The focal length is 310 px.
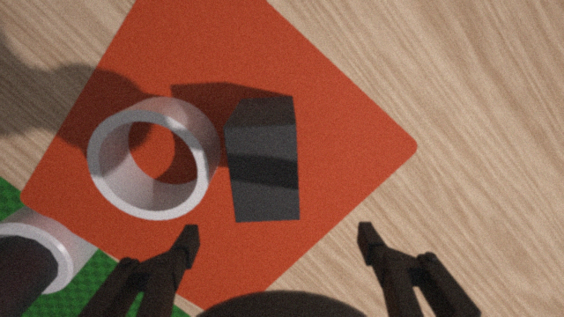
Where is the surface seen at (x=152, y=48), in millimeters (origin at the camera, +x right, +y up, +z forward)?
(-105, 89, 250)

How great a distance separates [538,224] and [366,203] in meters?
0.18

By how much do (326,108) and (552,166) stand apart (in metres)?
0.22

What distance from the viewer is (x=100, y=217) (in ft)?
1.02

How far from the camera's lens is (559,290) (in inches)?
13.56

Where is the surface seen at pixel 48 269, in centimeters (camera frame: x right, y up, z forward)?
(-22.4, -10.7, 29.5)

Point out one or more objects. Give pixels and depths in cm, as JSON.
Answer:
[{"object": "box", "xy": [263, 159], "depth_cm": 19.1}]

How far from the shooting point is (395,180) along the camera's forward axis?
0.966 ft

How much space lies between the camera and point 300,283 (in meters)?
0.34

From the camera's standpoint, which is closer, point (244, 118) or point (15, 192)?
point (244, 118)

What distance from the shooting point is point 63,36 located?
24.7cm

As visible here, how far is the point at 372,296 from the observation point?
0.35 meters

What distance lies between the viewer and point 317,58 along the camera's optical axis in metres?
0.25

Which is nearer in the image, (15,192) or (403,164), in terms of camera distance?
(403,164)

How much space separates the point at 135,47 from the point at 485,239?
0.38 metres

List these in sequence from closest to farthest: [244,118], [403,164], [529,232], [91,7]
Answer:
[244,118] → [91,7] → [403,164] → [529,232]

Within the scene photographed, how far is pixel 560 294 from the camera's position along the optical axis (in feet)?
1.14

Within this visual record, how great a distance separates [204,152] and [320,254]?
17.4 centimetres
